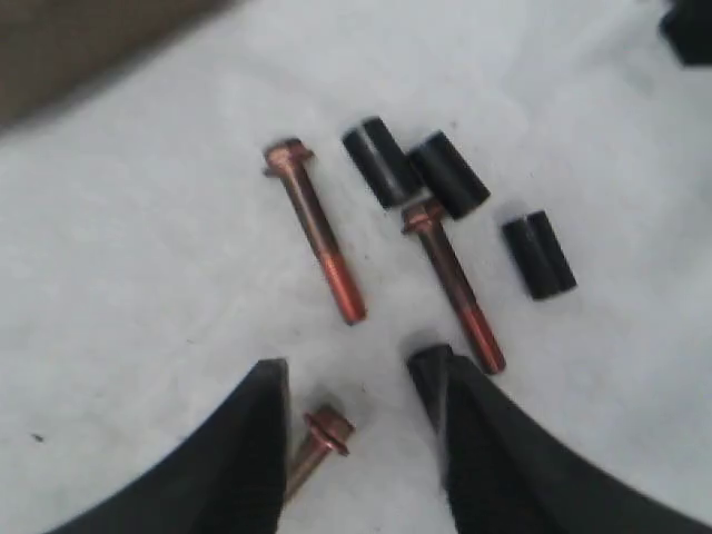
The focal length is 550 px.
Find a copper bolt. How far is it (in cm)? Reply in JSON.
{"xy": [287, 155], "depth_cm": 20.8}
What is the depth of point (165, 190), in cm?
20.1
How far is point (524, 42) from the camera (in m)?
0.25
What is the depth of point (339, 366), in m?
0.20
